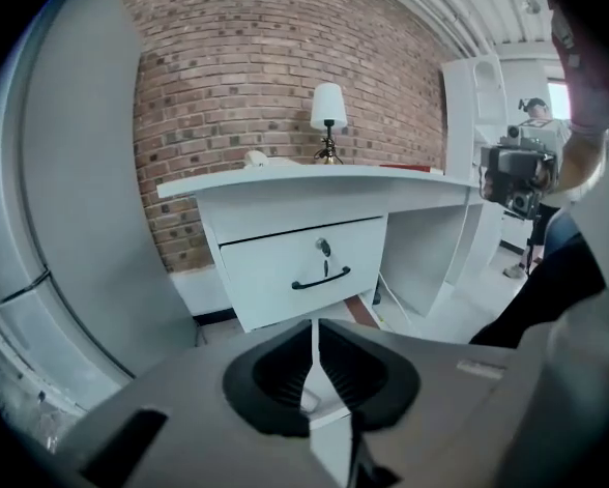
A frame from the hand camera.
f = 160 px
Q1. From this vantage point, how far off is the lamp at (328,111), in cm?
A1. That's 51.9 centimetres.

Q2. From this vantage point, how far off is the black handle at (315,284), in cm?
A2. That's 28.0 centimetres.

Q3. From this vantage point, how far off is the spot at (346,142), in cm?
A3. That's 76.1 centimetres.

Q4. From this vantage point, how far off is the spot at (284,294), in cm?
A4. That's 28.8 centimetres.

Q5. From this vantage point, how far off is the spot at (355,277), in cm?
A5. That's 34.1 centimetres.

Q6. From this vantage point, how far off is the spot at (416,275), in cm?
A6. That's 77.9 centimetres.

